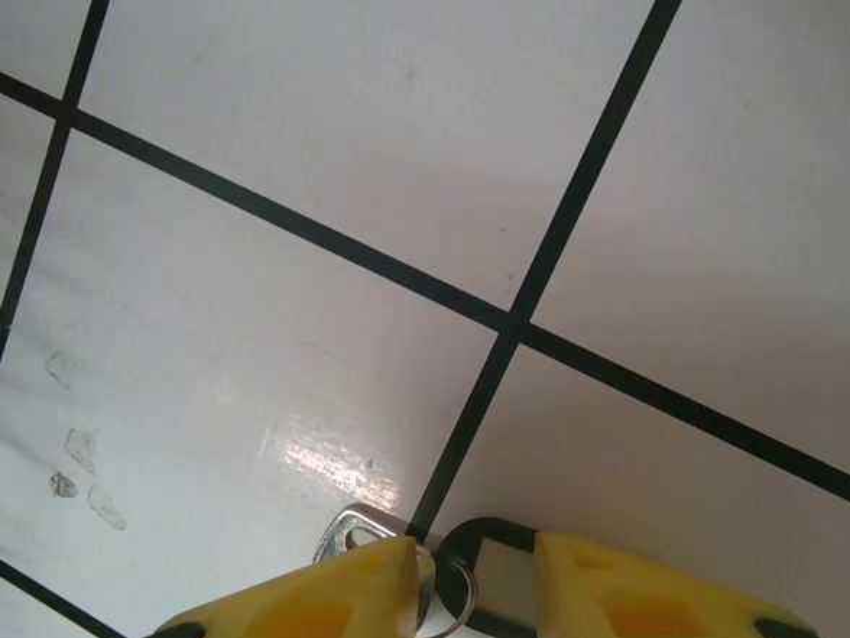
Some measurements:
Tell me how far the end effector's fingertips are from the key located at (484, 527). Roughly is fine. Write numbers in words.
One centimetre.

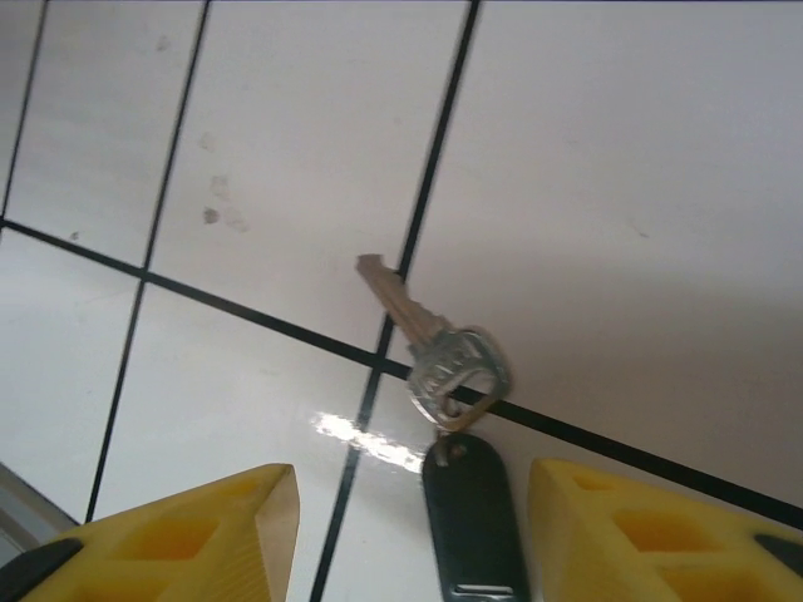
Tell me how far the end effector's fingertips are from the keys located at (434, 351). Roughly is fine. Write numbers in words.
Four centimetres.

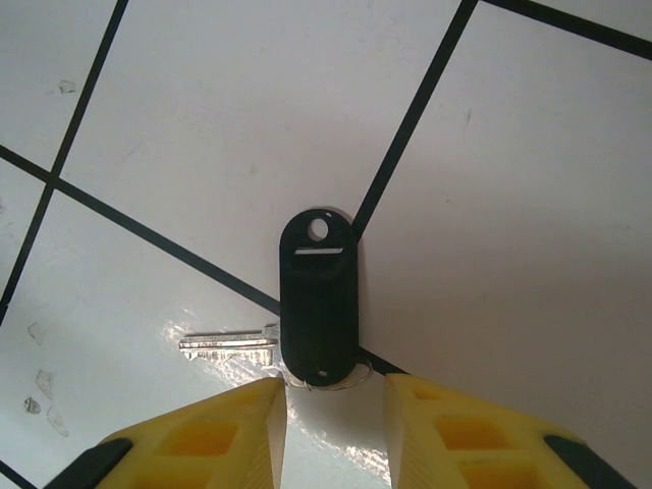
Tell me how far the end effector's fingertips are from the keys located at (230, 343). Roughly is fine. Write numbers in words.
Four centimetres.

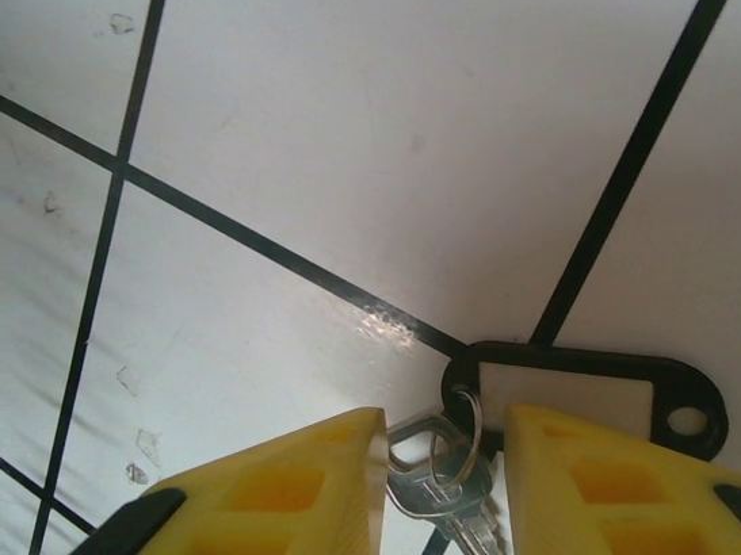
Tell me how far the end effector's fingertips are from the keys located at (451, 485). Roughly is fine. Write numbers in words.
Two centimetres.

